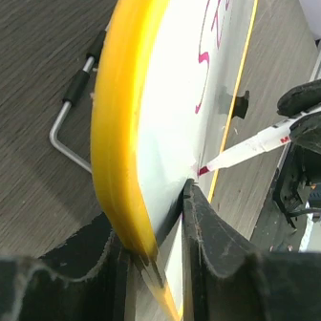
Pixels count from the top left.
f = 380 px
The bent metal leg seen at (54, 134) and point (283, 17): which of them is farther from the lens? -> point (283, 17)
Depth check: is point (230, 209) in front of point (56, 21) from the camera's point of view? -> no
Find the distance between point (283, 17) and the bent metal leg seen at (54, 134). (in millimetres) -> ~467 mm
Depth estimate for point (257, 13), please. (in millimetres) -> ~504 mm
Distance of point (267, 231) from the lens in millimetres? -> ~452 mm
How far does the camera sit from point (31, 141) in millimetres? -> ~233 mm
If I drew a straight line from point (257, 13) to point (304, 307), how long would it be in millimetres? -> ~528 mm
